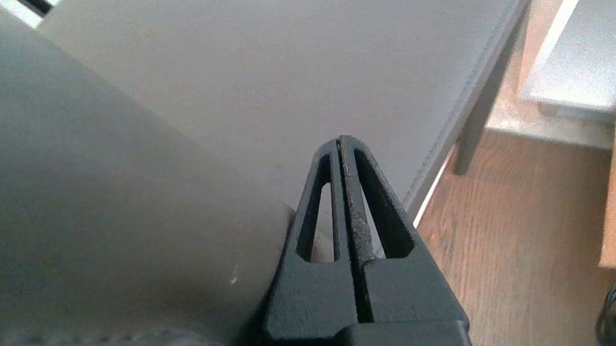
(1) In this picture, how far from the camera is pixel [586, 109]? Tell me briefly.
Solution: Somewhere near 28.7 in.
(2) Let me know the depth of pixel [504, 130]. Tell me briefly.
Solution: 30.3 in.
(3) At what distance from the camera does pixel [486, 306] appear? Answer in a sentence.
Solution: The camera is 26.0 in from pixel [486, 306].
(4) Estimate the true distance between pixel [571, 300] and pixel [586, 109]. Answer in a sentence.
Solution: That's roughly 14.6 in.
